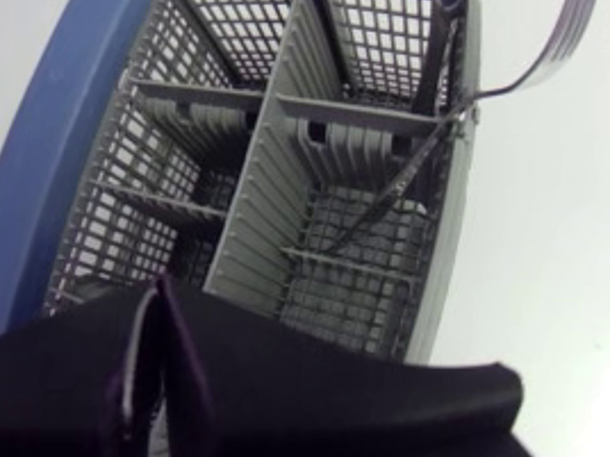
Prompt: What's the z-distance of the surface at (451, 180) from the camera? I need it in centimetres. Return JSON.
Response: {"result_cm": 16.7}

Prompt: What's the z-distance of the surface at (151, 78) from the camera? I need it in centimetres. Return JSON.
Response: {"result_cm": 23.4}

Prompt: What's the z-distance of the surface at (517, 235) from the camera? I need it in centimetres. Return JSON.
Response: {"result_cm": 27.3}

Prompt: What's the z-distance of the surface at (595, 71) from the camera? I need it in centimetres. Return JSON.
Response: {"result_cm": 28.0}

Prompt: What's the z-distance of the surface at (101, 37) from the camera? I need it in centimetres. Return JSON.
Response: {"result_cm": 8.6}

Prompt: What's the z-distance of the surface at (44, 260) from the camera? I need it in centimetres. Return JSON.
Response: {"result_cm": 8.2}

